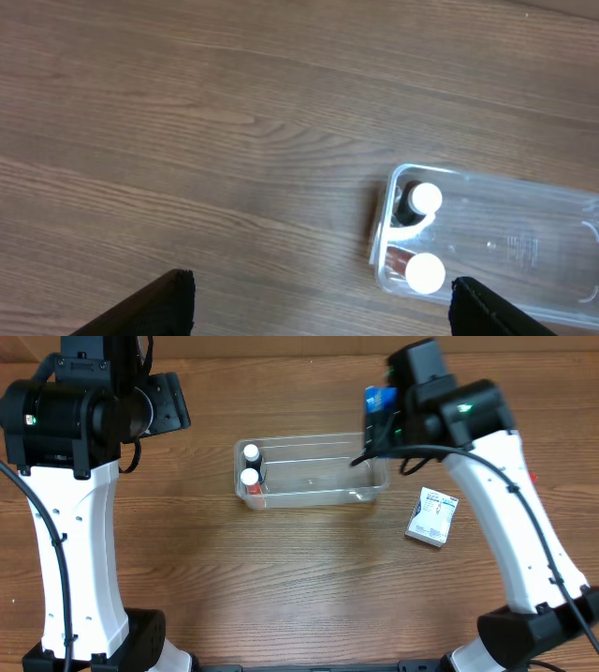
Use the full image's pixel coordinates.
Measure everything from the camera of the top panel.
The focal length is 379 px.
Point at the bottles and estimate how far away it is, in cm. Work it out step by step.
Location: (423, 275)
Endpoints: (411, 288), (418, 254)
Size in pixels = sqrt((418 - 411)**2 + (288 - 254)**2) = 35 px
Actual size ~ 3.0 cm
Distance from the camera = focal length * actual size / size in pixels = 379 * 3.0 / 35 = 32.5 cm
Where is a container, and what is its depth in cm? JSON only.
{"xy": [530, 261], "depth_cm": 47.8}
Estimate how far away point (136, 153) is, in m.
0.476
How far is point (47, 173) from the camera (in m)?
0.465
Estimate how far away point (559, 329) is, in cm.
46.5
